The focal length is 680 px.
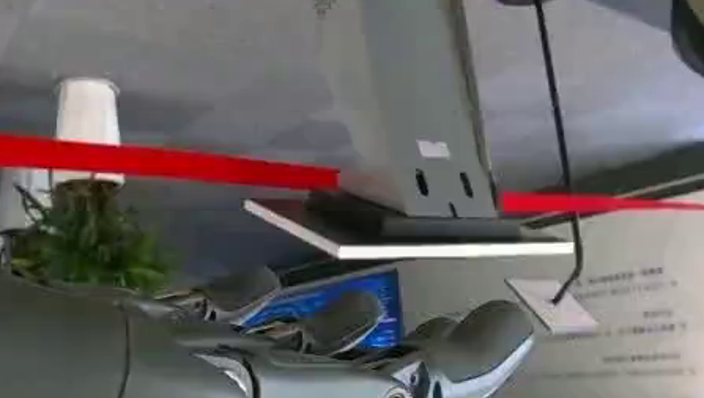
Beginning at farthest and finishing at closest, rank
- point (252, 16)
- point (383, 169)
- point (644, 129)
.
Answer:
point (644, 129), point (252, 16), point (383, 169)

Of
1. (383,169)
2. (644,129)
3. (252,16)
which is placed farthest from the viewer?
(644,129)

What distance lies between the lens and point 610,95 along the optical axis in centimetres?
346.0

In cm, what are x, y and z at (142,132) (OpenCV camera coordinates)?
(-100.6, -31.8, 321.7)

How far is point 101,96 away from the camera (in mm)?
2622

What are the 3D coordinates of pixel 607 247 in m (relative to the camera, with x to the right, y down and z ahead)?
(1.678, 0.318, 4.574)

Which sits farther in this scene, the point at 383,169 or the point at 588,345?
the point at 588,345

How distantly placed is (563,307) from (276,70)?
1420 mm

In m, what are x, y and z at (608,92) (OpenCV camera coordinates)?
(1.279, -0.539, 3.425)

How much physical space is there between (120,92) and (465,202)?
201.6 centimetres

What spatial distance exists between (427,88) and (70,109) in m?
1.844

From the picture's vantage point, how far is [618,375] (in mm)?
4443

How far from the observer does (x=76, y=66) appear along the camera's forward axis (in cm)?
246.2

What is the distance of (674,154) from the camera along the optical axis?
4.435m

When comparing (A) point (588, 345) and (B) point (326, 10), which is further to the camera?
(A) point (588, 345)

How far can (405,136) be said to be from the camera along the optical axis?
1136 mm

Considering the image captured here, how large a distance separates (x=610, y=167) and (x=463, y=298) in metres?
1.372

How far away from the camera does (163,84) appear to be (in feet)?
8.942

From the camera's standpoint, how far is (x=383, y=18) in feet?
3.942

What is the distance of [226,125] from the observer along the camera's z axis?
128.44 inches

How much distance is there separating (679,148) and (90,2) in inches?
149.93

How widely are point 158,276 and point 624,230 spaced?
3206mm
